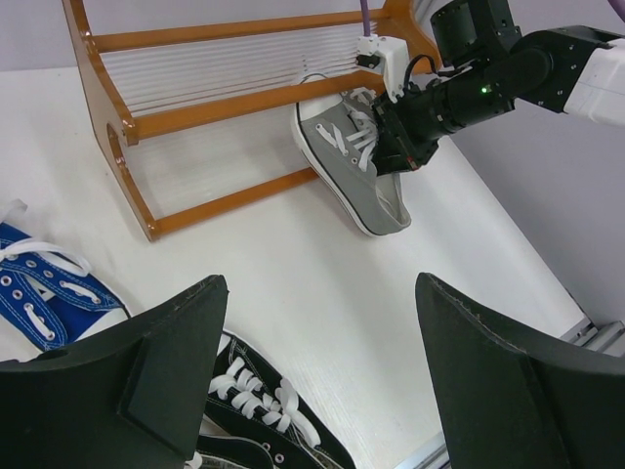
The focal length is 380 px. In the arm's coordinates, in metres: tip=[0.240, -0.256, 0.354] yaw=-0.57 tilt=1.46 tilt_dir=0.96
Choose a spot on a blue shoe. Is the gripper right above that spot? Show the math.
Blue shoe: pixel (39, 303)
Going straight down, the gripper lands at: (232, 402)
Gap right in the picture ~ -0.194 m
Gap up in the picture ~ 0.077 m
Picture right, in the arm's axes = (cos(yaw), sin(yaw)) = (cos(-0.57), sin(-0.57)) = (0.842, -0.540)
Picture up, in the arm's axes = (-sin(yaw), cos(yaw)) = (0.540, 0.842)
Move = gap right * picture right + gap up * picture up = -0.194 * (0.842, -0.540) + 0.077 * (0.540, 0.842) = (-0.122, 0.170) m
Target = tip + move = (0.240, -0.256) + (-0.122, 0.170) = (0.118, -0.086) m
Distance to move = sqrt((-0.122)**2 + 0.170**2) = 0.209 m
Lined up (within 0.02 m)? 0.209 >= 0.02, so no
